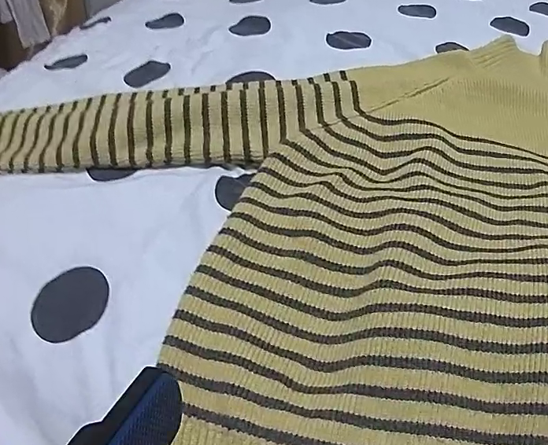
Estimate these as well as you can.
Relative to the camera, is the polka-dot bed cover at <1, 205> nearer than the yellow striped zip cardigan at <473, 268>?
no
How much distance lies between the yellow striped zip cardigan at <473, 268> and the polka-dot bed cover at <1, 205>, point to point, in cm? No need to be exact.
38 cm
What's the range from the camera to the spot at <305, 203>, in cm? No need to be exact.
33 cm
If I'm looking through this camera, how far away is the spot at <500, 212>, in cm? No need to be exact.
31 cm
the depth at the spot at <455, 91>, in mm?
420 mm
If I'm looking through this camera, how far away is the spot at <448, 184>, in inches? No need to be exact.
13 in
